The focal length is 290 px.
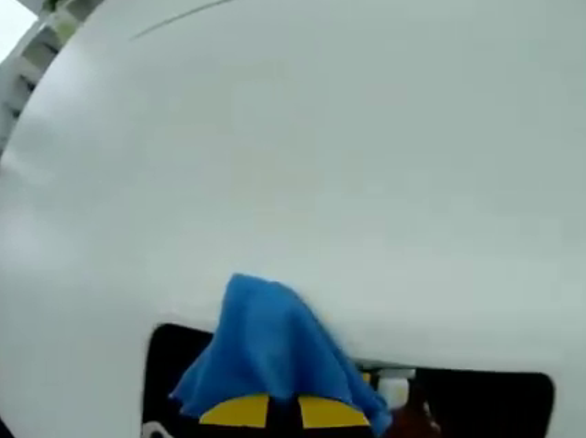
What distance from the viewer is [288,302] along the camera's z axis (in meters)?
0.12

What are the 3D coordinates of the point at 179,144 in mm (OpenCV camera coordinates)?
(-84, -59, 205)

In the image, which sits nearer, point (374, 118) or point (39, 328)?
point (374, 118)

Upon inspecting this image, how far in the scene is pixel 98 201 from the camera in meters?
0.21

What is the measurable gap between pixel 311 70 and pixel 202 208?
128 mm

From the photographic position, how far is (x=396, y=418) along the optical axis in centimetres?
10.6

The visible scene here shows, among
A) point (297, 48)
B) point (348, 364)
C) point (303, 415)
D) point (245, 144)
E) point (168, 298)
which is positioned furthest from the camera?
point (297, 48)

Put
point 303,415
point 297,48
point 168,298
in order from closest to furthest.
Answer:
1. point 303,415
2. point 168,298
3. point 297,48

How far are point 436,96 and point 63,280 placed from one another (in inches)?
13.03

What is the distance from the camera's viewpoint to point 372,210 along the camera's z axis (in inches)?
5.92

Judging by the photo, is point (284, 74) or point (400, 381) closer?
point (400, 381)

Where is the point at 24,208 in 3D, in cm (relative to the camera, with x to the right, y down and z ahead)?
(-36.6, -3.5, 27.4)

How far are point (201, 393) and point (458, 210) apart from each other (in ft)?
0.52

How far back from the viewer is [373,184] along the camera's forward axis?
155mm

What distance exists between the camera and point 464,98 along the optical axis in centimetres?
16.0

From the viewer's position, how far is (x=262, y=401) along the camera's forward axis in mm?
90

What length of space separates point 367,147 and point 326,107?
0.04m

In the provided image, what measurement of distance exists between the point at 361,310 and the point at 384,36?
20.9 cm

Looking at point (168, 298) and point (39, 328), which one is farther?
point (39, 328)

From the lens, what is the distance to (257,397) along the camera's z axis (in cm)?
9.3

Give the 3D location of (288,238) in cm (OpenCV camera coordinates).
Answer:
(-0.3, 1.0, 15.7)

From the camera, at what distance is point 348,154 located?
165mm

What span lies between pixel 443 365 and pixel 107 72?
474 mm
